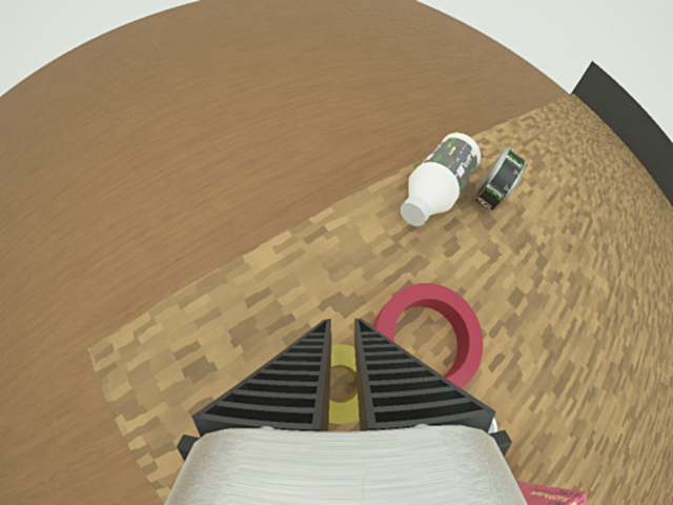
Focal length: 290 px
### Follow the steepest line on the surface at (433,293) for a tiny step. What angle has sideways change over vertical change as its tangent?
Approx. 89 deg.

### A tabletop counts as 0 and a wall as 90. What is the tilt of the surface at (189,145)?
Approx. 0 deg.

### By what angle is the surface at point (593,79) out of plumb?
Approx. 0 deg.

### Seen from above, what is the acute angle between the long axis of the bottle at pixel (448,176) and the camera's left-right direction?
Approx. 52 deg.

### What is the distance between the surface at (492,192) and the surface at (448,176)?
Approx. 0.07 m.

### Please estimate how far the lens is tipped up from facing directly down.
Approx. 29 deg.

